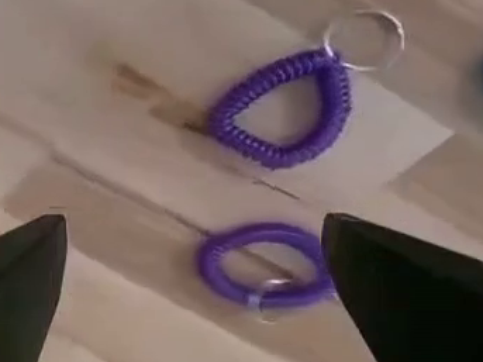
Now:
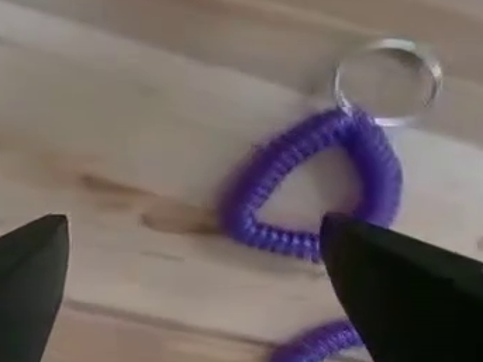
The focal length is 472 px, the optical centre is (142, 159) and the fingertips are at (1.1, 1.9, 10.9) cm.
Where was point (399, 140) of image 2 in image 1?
[358, 86]
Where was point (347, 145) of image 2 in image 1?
[318, 77]
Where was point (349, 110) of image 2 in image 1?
[329, 52]
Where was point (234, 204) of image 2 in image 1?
[220, 107]
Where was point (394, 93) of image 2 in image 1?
[368, 48]
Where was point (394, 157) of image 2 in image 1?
[350, 94]
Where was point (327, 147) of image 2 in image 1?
[304, 75]
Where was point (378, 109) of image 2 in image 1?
[350, 57]
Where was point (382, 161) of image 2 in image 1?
[340, 94]
